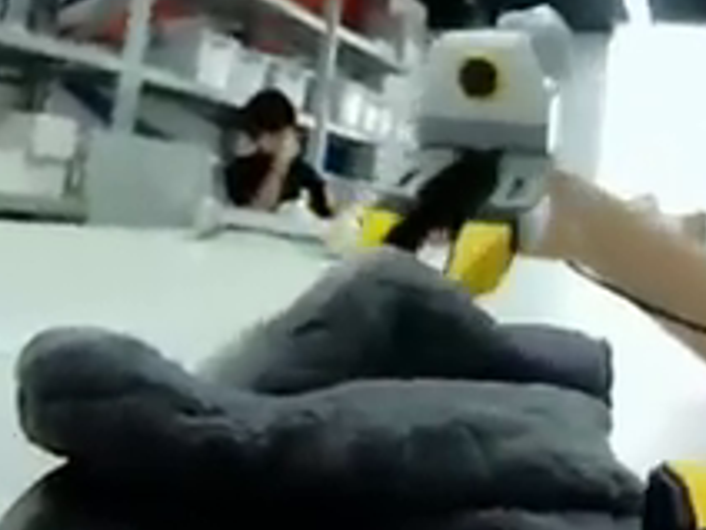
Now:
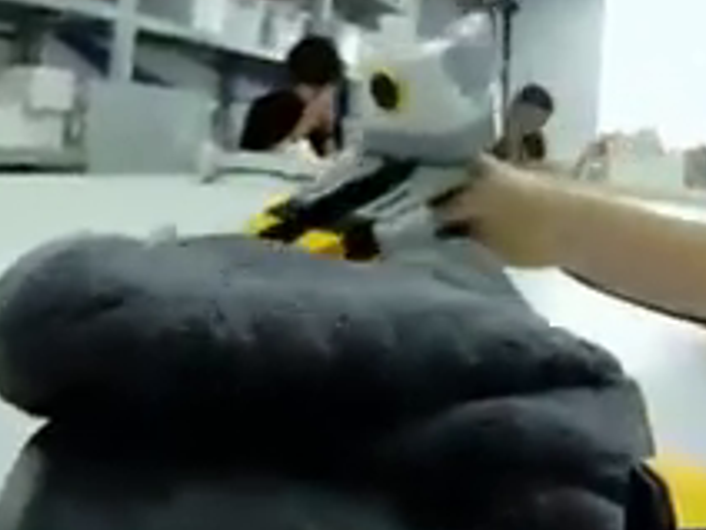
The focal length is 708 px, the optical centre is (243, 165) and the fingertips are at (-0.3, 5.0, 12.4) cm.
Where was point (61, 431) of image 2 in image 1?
[73, 474]
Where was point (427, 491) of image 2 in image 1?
out of view
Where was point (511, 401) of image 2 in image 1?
[520, 515]
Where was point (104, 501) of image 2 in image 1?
out of view
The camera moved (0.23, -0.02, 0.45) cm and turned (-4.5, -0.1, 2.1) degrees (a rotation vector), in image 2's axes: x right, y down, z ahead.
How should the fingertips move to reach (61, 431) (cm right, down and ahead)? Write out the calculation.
Same point in image 1: (73, 474)
Lens distortion: too large to triangulate
Depth by eye ≈ 15.6 cm
Right of the camera ≈ -4.3 cm
Down from the camera ≈ 6.3 cm
Offset = (right, down, depth) - fingertips = (-4.3, 6.3, 15.6) - (-0.3, 5.0, 12.4) = (-4.0, 1.3, 3.2) cm
Would closing now pinch that exact spot? no
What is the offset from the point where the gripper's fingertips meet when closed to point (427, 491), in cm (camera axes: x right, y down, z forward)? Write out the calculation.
Same point in image 1: out of view, so can't triangulate
Depth by eye ≈ 13.9 cm
Right of the camera ≈ 4.0 cm
Down from the camera ≈ 7.1 cm
Offset = (right, down, depth) - fingertips = (4.0, 7.1, 13.9) - (-0.3, 5.0, 12.4) = (4.3, 2.1, 1.5) cm
Would closing now pinch that exact spot? no
